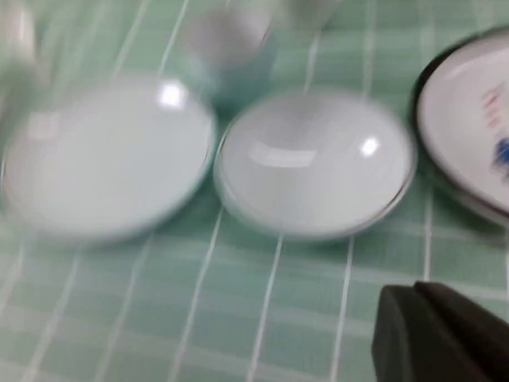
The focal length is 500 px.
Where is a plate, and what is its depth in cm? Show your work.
Position in the image: (110, 154)
Edges: (7, 205), (214, 120)
Apparent size = √((214 − 7)² + (205 − 120)²) = 224 px
True size ≈ 18.4 cm
Distance = focal length × true size / apparent size = 500 × 18.4 / 224 = 41.1 cm
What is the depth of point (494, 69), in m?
0.402
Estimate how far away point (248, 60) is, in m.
0.395
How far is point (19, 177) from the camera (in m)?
0.435
